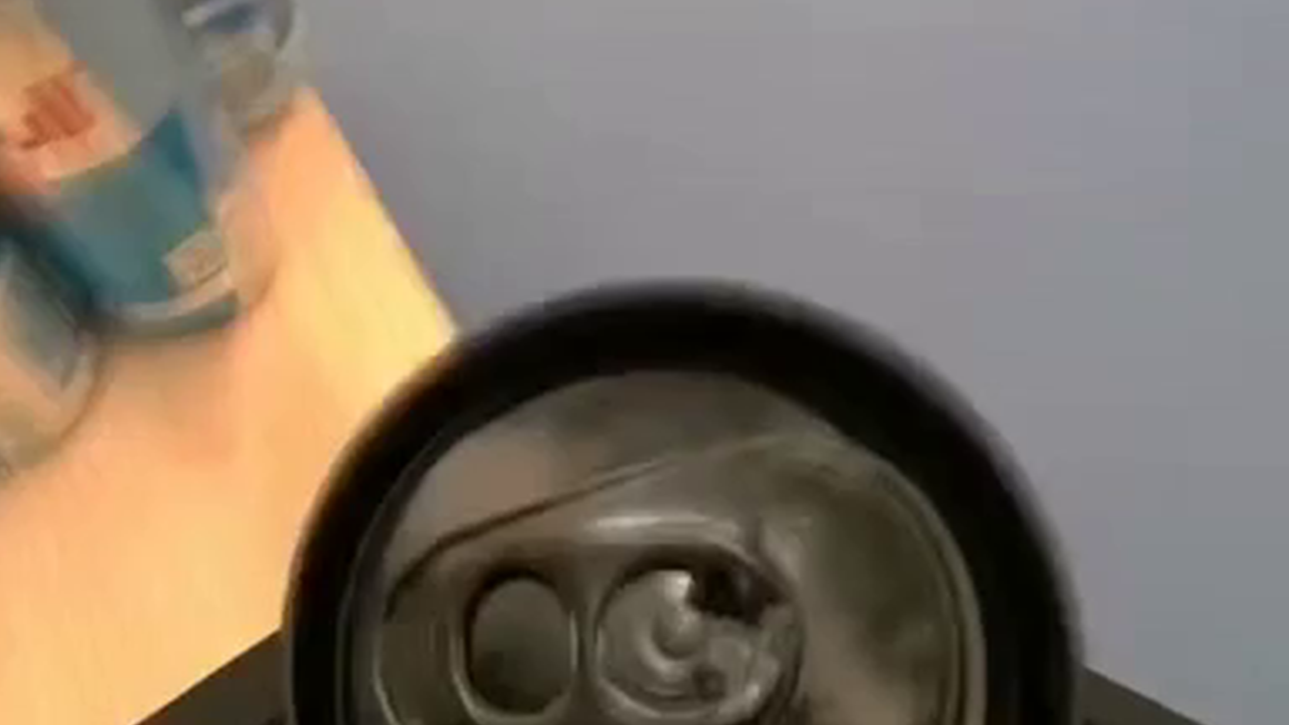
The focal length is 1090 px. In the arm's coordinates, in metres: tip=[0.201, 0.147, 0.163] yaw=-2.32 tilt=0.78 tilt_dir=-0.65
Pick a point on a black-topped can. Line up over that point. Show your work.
Black-topped can: pixel (683, 662)
Going straight down, the gripper lands at: (662, 659)
Offset right in the picture ≈ 0.002 m
Offset up in the picture ≈ -0.009 m
Picture right, in the arm's axes = (cos(yaw), sin(yaw)) = (cos(-2.32), sin(-2.32)) = (-0.681, -0.732)
Picture up, in the arm's axes = (-sin(yaw), cos(yaw)) = (0.732, -0.681)
Move = offset right × picture right + offset up × picture up = 0.002 × (-0.681, -0.732) + (-0.009) × (0.732, -0.681) = (-0.008, 0.005) m
Goal = tip + move = (0.201, 0.147) + (-0.008, 0.005) = (0.193, 0.152) m
Length of the move = √((-0.008)² + 0.005²) = 0.009 m
Lined up before the move (within 0.02 m)? 0.009 < 0.02, so yes
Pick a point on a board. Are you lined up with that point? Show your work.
Board: pixel (142, 511)
Going straight down, the gripper lands at: (662, 659)
Offset right in the picture ≈ -0.117 m
Offset up in the picture ≈ 0.065 m
Picture right, in the arm's axes = (cos(yaw), sin(yaw)) = (cos(-2.32), sin(-2.32)) = (-0.681, -0.732)
Picture up, in the arm's axes = (-sin(yaw), cos(yaw)) = (0.732, -0.681)
Move = offset right × picture right + offset up × picture up = -0.117 × (-0.681, -0.732) + 0.065 × (0.732, -0.681) = (0.127, 0.041) m
Goal = tip + move = (0.201, 0.147) + (0.127, 0.041) = (0.328, 0.188) m
Length of the move = √(0.127² + 0.041²) = 0.133 m
Lined up (within 0.02 m)? 0.133 ≥ 0.02, so no
